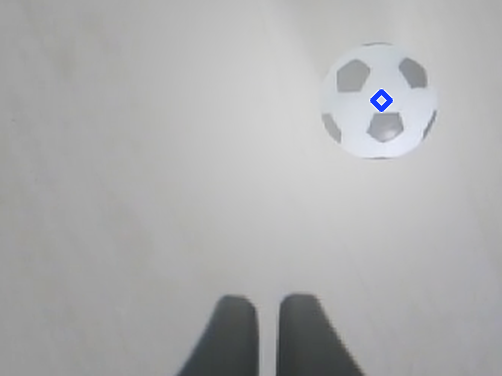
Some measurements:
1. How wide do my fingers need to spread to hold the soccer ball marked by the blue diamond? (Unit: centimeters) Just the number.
3.4
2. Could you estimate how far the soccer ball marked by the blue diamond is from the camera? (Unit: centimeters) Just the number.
21.0
